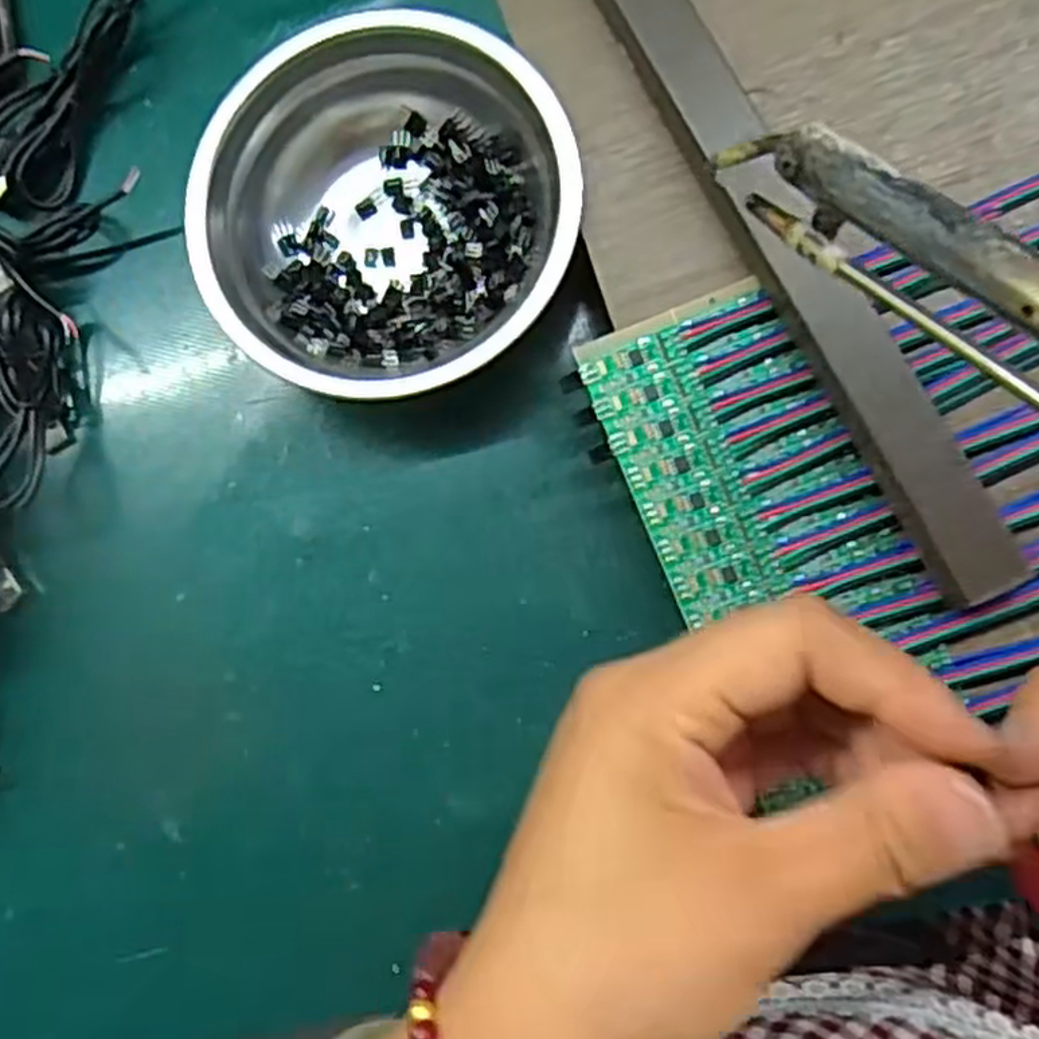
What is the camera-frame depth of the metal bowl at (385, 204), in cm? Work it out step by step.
Edges: (184, 204), (584, 204)
Real size parallel to the image plane ~ 13.8 cm
Apparent size = 584 - 184 = 400 px
Focal length ~ 930 px
Distance = focal length * real size / apparent size = 930 * 13.8 / 400 = 32.1 cm
